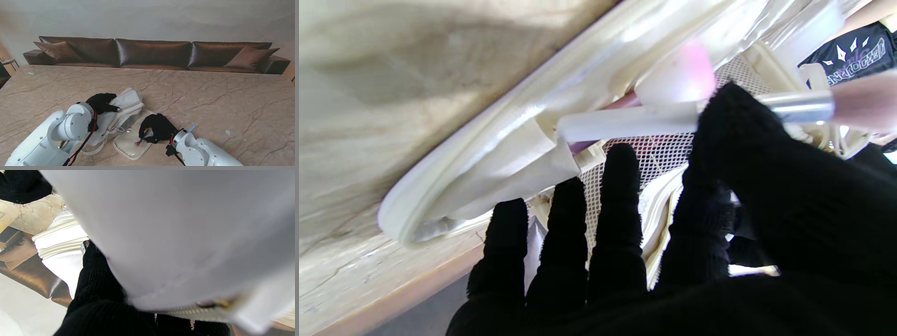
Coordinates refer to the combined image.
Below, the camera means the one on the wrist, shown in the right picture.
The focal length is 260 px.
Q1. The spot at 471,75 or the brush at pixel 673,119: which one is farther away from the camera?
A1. the brush at pixel 673,119

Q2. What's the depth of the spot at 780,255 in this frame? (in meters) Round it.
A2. approximately 0.06 meters

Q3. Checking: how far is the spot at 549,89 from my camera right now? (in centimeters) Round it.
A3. approximately 9 centimeters

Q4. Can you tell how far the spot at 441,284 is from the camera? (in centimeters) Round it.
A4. approximately 40 centimeters

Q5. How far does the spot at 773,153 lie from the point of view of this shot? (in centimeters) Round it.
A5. approximately 6 centimeters

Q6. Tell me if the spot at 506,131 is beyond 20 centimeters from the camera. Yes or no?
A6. no

